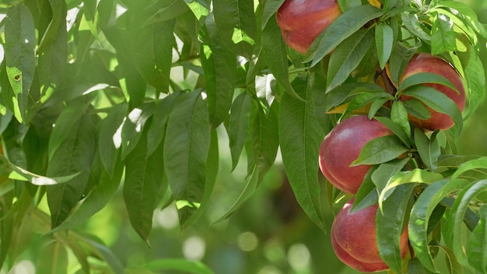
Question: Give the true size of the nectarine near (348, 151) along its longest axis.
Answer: 63 millimeters

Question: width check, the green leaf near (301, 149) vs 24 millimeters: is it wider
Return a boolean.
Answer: true

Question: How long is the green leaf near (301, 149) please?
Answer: 140 millimeters

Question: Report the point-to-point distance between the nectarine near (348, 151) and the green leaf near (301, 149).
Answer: 131 millimeters

